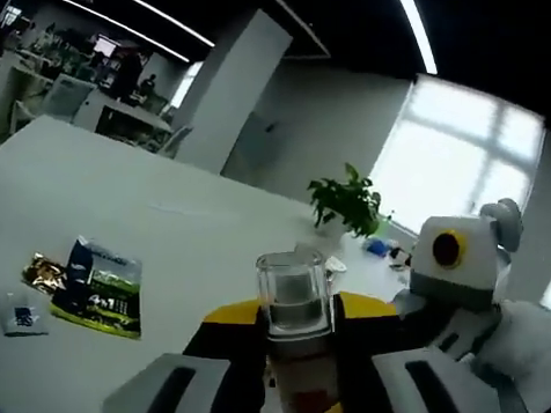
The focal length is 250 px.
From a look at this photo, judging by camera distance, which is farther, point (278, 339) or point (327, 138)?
point (327, 138)

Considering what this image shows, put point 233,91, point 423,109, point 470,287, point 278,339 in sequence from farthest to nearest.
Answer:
point 233,91, point 423,109, point 470,287, point 278,339

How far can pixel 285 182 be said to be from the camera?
3325mm

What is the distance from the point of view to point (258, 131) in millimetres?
3821

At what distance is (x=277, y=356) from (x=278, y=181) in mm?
3342

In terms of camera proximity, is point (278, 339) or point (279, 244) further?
point (279, 244)

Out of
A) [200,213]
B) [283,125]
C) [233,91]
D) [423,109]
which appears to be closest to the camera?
[200,213]

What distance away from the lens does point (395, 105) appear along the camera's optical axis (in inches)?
99.52

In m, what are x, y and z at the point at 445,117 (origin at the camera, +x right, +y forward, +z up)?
(1.888, 2.144, 0.972)

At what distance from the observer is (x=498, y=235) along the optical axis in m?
0.109

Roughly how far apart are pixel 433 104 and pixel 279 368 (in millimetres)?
3069

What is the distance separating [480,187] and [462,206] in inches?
11.36

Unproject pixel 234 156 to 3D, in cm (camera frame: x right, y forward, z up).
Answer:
(-69.5, 402.2, 82.0)

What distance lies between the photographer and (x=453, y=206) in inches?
79.52

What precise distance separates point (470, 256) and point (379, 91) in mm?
3185

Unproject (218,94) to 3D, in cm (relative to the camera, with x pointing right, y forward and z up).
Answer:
(-74.4, 279.5, 137.9)

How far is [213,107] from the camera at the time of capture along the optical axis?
284.4 cm

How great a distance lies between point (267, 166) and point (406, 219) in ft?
6.809

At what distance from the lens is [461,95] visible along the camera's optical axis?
2009 millimetres

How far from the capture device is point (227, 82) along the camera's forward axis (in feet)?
9.170

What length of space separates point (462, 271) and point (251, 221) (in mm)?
766

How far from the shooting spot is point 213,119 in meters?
2.929

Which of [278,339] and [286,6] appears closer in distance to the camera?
[278,339]
